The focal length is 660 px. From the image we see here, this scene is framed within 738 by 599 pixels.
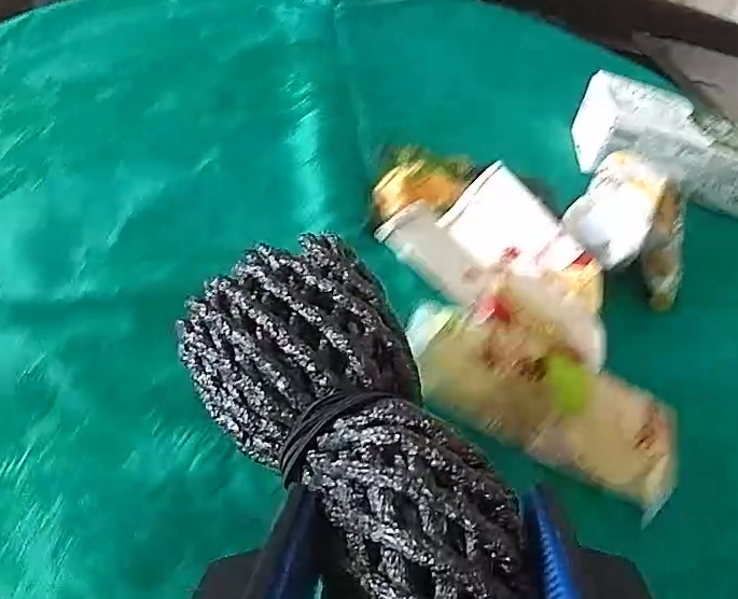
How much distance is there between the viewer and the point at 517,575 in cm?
9.9

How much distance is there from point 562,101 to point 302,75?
0.528 ft

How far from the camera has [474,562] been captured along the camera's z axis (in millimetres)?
98

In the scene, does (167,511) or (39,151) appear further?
(39,151)

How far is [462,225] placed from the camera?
24.5cm

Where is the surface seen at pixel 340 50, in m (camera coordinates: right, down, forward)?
(-0.018, -0.146, 0.368)

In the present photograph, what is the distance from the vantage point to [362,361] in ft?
0.454

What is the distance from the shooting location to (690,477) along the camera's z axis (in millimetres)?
204

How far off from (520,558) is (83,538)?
11.6cm

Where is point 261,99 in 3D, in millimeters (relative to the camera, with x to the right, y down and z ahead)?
(-54, -99, 314)

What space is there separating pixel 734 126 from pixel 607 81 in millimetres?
83

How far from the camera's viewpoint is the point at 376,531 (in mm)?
105

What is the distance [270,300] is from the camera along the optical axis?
15.1cm

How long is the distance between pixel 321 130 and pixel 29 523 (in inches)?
8.39

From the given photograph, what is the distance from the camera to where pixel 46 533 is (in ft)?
0.501

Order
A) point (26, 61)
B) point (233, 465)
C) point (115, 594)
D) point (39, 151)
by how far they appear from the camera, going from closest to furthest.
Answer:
point (115, 594), point (233, 465), point (39, 151), point (26, 61)

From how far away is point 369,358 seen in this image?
0.140 m

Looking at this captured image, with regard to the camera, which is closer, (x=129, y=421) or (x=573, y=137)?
(x=129, y=421)

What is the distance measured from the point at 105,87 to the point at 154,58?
0.039m

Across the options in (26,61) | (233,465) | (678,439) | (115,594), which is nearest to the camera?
(115,594)

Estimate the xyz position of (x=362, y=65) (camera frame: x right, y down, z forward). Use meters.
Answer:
(-0.005, -0.133, 0.359)

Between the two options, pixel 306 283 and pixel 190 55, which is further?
pixel 190 55

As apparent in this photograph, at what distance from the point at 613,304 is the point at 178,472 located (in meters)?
0.181
